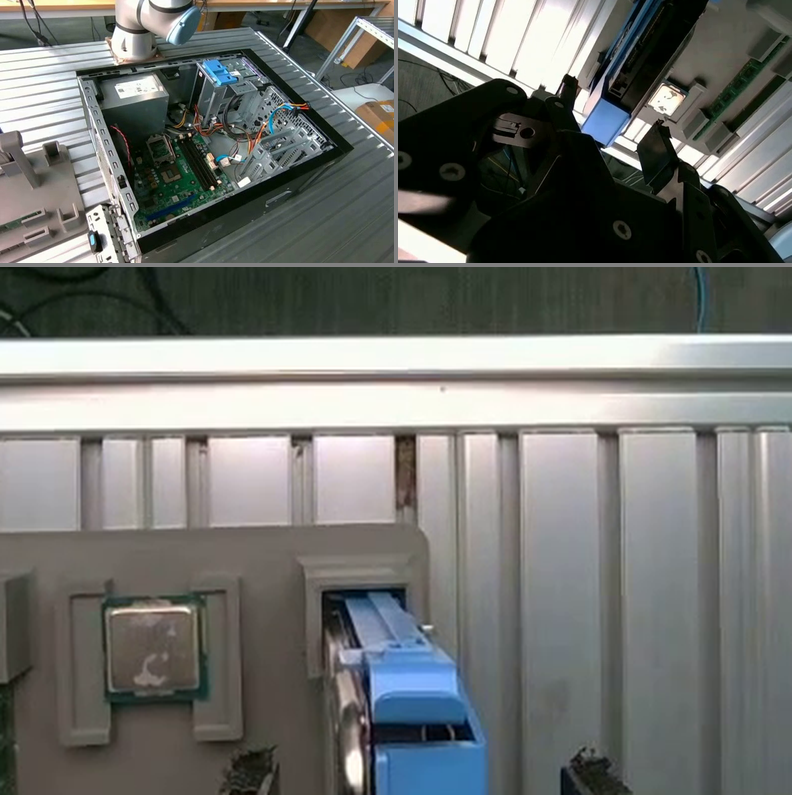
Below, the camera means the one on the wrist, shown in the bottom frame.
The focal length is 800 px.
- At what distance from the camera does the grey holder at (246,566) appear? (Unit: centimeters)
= 29.4
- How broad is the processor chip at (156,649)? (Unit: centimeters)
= 3.5
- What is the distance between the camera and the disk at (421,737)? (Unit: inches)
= 5.8
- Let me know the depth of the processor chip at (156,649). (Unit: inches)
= 11.0
